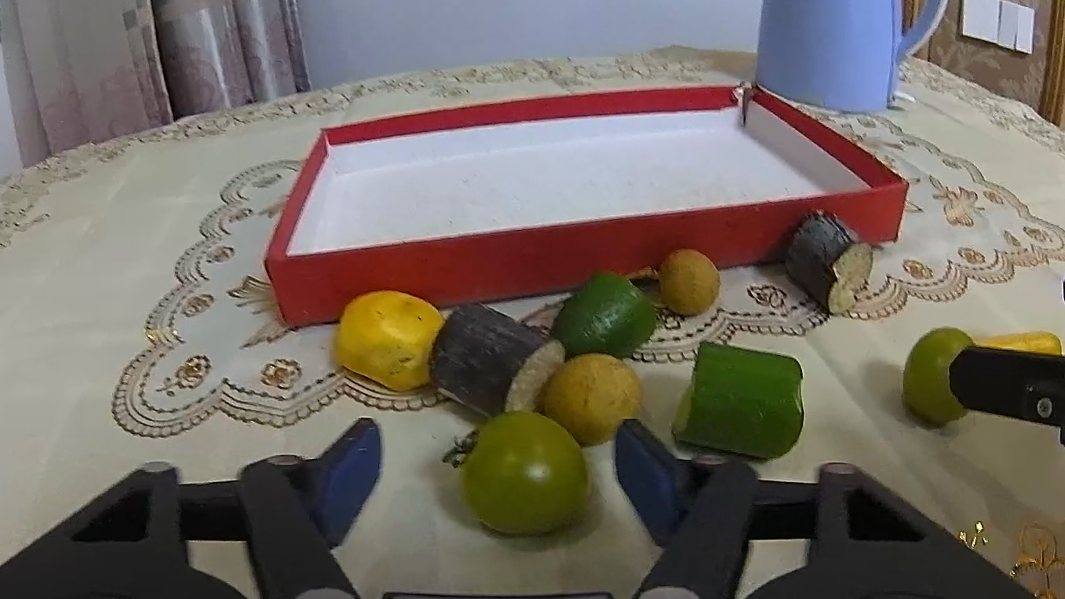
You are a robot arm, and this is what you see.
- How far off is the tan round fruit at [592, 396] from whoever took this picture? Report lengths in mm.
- Depth: 176 mm.
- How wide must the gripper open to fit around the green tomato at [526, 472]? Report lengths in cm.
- Around 3.5 cm, I'd say.
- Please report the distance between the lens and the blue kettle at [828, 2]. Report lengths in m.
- Its depth is about 0.438 m.
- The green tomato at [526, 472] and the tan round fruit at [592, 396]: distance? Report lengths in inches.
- About 1.6 in apart.
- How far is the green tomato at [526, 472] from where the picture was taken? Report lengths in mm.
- The green tomato at [526, 472] sits about 145 mm away.
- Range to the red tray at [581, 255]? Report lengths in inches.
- Depth: 9.4 in.
